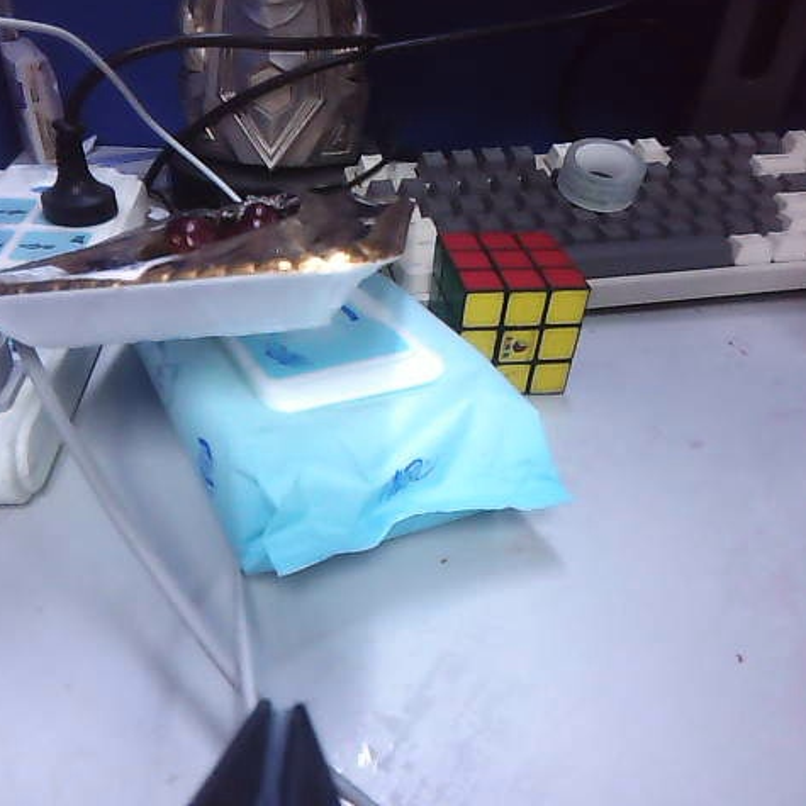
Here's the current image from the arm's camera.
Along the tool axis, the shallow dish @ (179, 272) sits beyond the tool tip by 136 millimeters.
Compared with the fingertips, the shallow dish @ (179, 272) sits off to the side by 40 millimeters left.
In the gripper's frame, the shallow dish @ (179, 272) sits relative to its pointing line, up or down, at 8 millimeters up.
